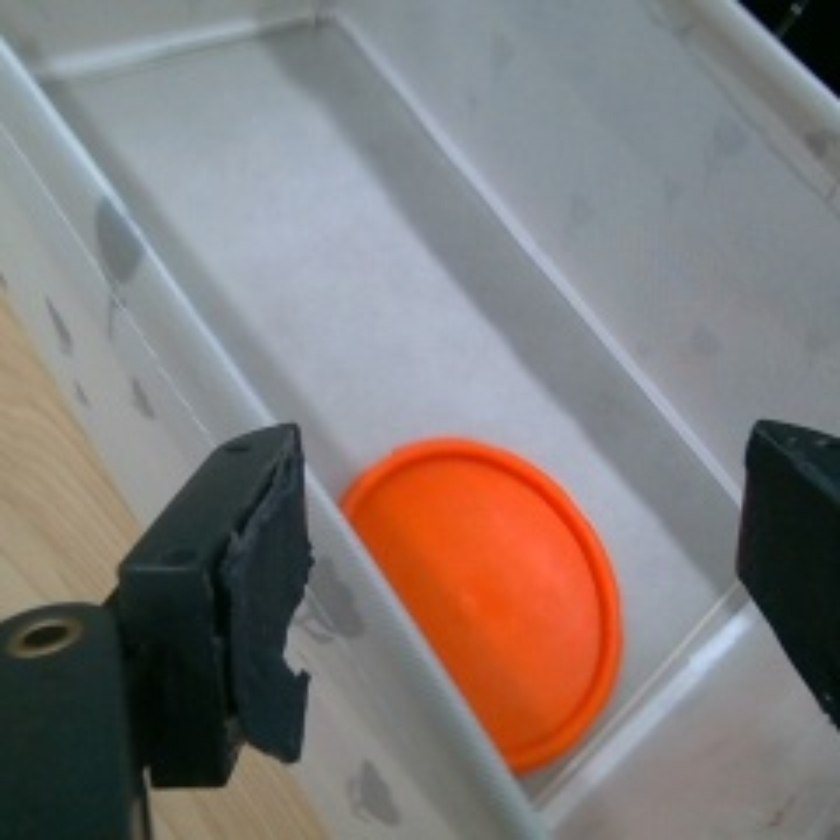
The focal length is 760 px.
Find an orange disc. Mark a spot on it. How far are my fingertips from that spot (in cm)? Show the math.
Where the fingertips would meet: at (521, 464), depth ≈ 11.2 cm
Orange disc: at (491, 589), depth ≈ 36.0 cm
Ahead = object depth - fingertip depth = 36.0 - 11.2 = 24.8 cm
Right of the fingertips ≈ 0.6 cm
Down from the fingertips ≈ 7.4 cm
Straight-line distance = √(ahead² + right² + down²) = √(24.8² + 0.6² + 7.4²) = 25.9 cm
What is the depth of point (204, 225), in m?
0.406
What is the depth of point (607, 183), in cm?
41.1
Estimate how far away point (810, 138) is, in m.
0.317
